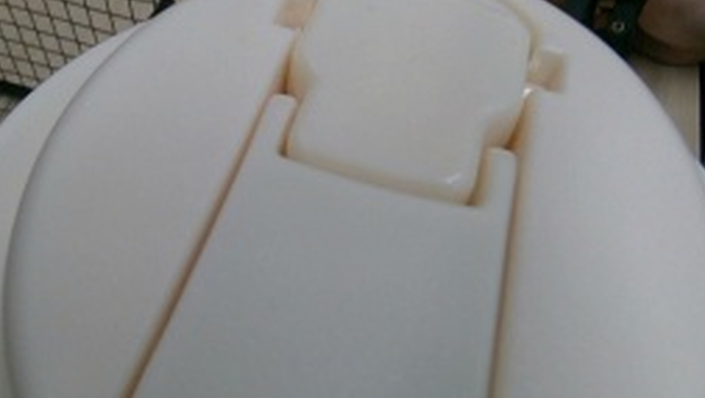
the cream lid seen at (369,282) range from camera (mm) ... 58
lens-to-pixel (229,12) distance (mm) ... 78
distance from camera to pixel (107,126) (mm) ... 66
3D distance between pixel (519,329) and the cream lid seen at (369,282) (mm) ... 15
